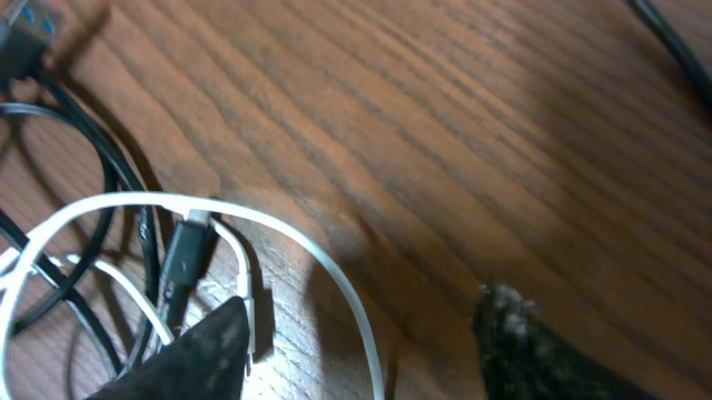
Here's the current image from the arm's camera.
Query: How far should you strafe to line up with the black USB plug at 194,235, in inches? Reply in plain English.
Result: Compared with the fingertips, the black USB plug at 194,235 sits off to the side by 2.1 inches left.
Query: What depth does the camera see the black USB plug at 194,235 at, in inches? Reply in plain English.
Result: The estimated depth of the black USB plug at 194,235 from the camera is 4.8 inches.
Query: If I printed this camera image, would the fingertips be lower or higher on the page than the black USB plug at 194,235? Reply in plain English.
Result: The fingertips are lower in the camera image.
